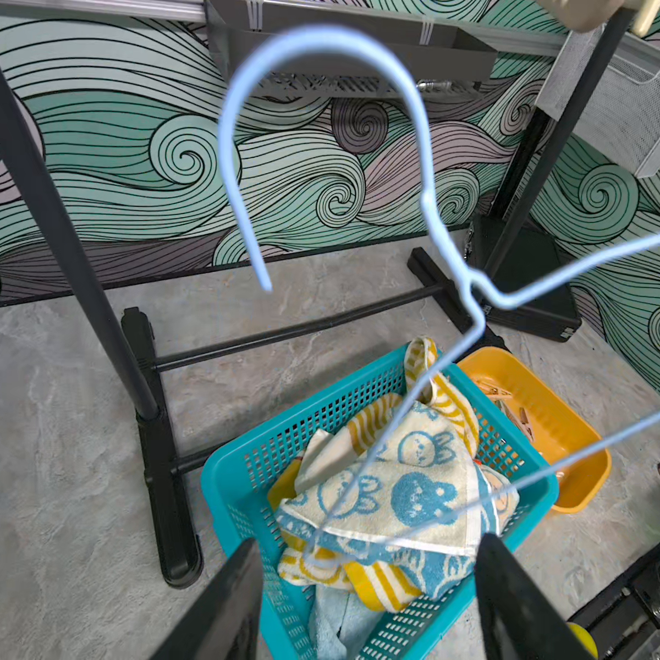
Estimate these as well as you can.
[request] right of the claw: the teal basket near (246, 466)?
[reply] No.
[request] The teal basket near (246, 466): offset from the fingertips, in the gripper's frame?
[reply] 0.143 metres to the left, 0.232 metres down, 0.259 metres forward.
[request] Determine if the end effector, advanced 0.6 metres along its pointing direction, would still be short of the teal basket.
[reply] No.
